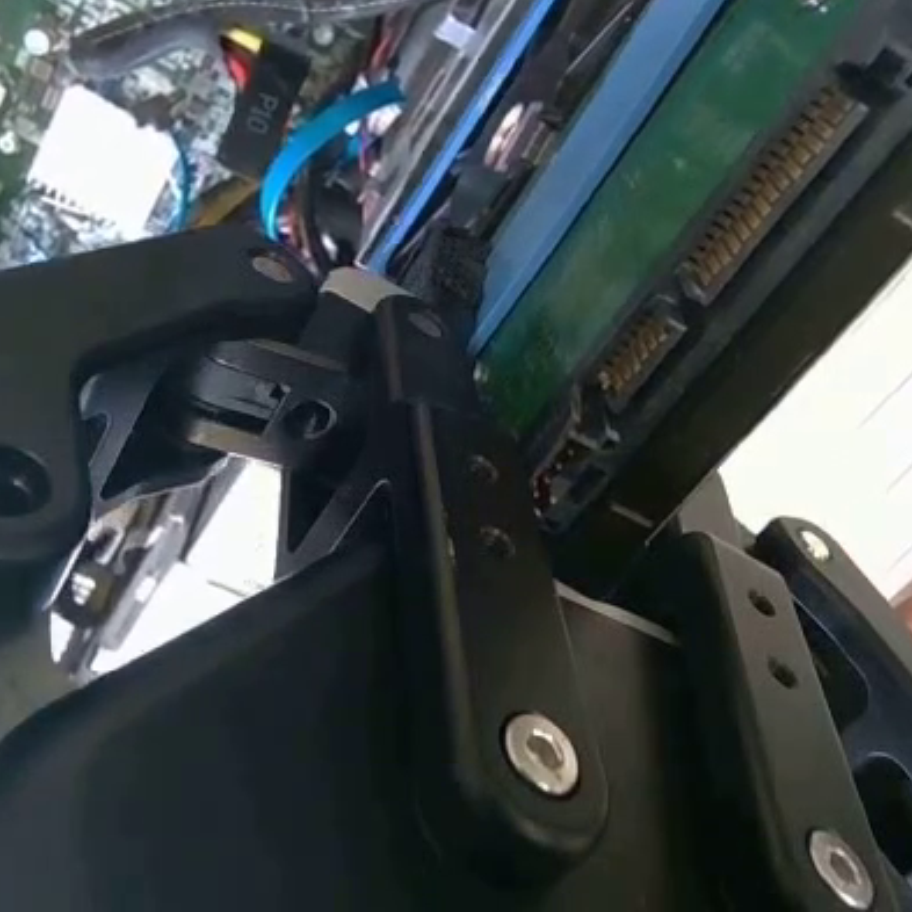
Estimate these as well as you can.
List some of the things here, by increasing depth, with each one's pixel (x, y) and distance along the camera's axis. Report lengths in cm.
1. blue cable: [330, 124], 24.9 cm
2. black cable: [309, 184], 29.1 cm

